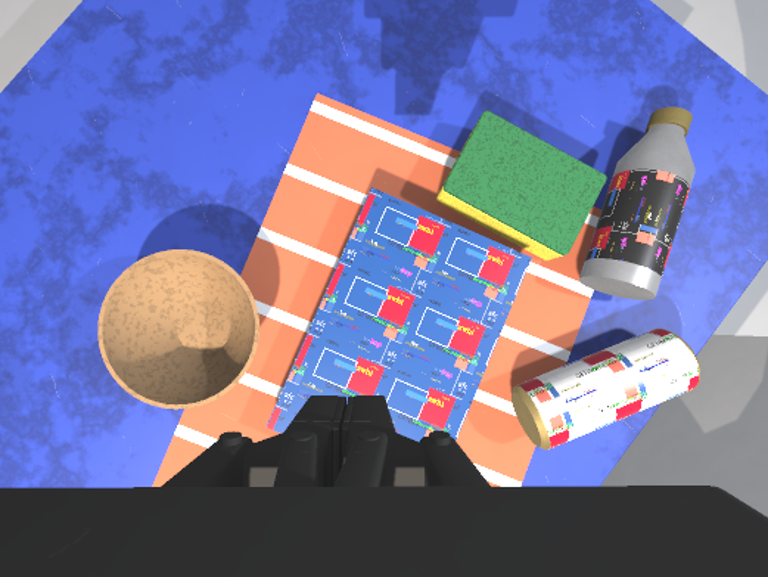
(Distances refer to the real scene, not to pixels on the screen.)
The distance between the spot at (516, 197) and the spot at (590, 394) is 0.160 meters.
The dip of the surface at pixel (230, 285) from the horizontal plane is 59 deg.
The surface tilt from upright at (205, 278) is 35 deg.
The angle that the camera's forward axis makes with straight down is 5 deg.
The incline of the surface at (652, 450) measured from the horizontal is 90 deg.
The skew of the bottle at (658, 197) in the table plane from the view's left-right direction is 71 deg.
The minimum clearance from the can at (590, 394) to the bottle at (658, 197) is 0.025 meters.
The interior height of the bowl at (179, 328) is 0.049 meters.
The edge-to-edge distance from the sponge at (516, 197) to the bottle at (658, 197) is 0.010 meters.
